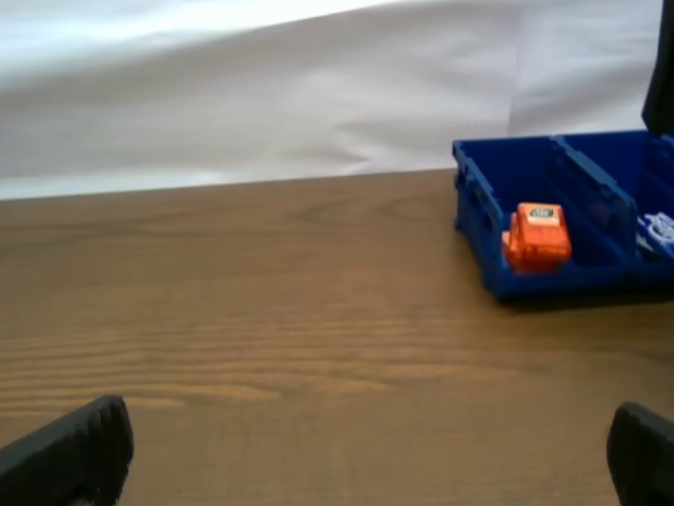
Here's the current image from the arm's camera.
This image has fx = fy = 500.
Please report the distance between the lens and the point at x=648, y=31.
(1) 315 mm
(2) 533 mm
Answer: 2
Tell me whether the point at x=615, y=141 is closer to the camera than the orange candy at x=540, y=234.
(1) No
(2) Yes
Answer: 1
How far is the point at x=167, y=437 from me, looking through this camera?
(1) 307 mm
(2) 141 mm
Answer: 1
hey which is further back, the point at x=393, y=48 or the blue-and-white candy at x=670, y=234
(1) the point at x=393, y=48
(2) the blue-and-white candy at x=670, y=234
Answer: 1
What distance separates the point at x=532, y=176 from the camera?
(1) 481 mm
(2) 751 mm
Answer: 1
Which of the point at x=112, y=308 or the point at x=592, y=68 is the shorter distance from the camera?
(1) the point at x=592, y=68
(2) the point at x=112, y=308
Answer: 2
